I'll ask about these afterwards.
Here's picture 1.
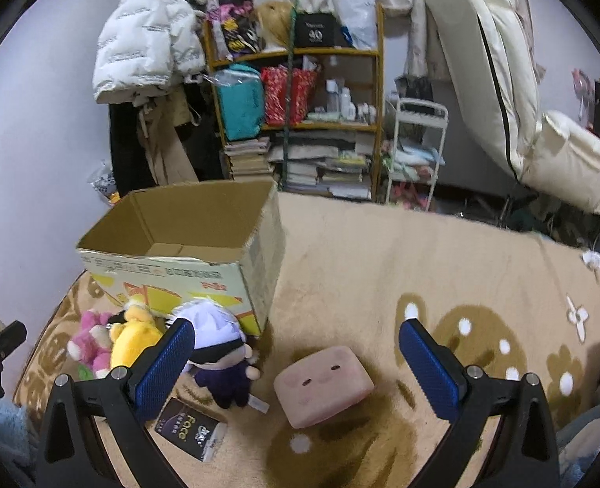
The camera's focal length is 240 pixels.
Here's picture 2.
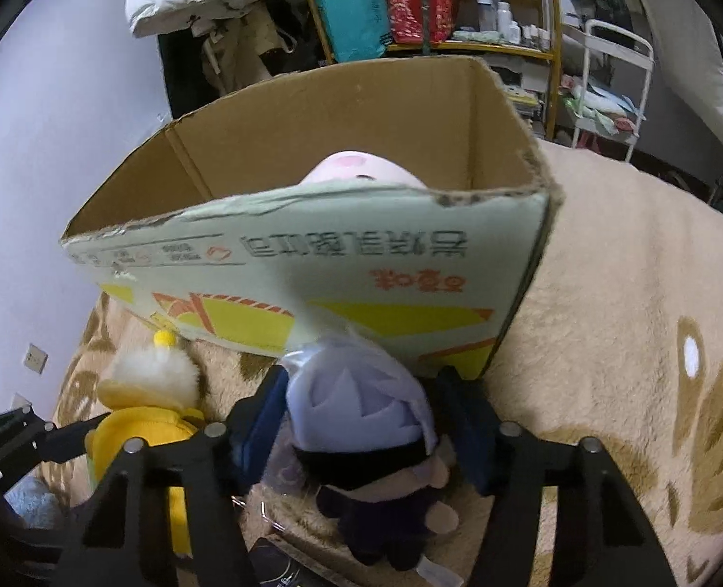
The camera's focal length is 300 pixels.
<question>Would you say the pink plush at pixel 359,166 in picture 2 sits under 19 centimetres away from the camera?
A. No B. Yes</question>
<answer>B</answer>
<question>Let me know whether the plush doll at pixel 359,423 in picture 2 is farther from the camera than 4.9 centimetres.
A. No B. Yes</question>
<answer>B</answer>
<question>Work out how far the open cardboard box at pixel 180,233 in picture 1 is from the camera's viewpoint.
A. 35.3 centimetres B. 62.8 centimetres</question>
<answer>A</answer>
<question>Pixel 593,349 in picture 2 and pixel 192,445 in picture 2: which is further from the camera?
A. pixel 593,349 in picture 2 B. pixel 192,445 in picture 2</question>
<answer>A</answer>
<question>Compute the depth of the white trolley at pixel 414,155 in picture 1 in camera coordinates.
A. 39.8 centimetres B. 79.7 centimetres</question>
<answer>B</answer>
